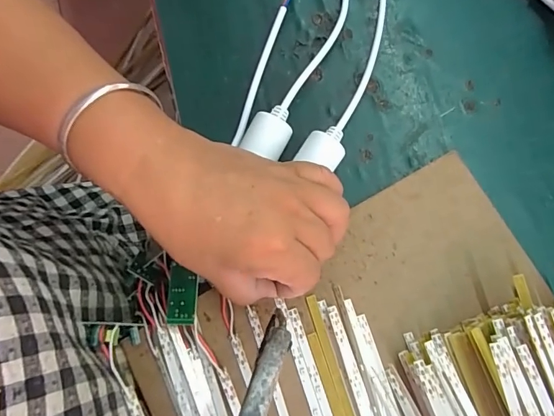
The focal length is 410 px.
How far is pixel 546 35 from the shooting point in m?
0.300

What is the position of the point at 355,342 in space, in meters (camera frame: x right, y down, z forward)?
(0.051, 0.086, 0.263)

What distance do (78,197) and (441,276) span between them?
1.130ft

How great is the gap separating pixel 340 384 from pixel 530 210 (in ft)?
0.583

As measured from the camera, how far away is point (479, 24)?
0.307 meters

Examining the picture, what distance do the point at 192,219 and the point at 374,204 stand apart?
0.428 ft

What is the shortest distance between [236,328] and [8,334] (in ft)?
0.409

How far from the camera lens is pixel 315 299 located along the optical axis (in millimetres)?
273

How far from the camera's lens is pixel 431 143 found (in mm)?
289

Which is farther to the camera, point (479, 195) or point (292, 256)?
point (479, 195)

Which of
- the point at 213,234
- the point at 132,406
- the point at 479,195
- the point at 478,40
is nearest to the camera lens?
the point at 213,234

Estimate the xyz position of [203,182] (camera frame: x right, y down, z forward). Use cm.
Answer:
(-3.7, -1.3, 21.6)

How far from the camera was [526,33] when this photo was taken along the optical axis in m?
0.302

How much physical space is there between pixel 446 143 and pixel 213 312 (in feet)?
0.663

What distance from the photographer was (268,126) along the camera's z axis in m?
0.274

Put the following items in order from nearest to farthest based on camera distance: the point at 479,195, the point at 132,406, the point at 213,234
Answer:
the point at 213,234
the point at 132,406
the point at 479,195

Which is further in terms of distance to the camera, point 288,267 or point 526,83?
point 526,83

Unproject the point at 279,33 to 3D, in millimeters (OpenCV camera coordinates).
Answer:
(2, -133, 310)

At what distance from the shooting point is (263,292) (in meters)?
0.255

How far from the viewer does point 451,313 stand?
264 millimetres

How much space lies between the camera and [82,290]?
0.263 metres

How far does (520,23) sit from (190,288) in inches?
12.56

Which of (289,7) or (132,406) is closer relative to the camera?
(132,406)
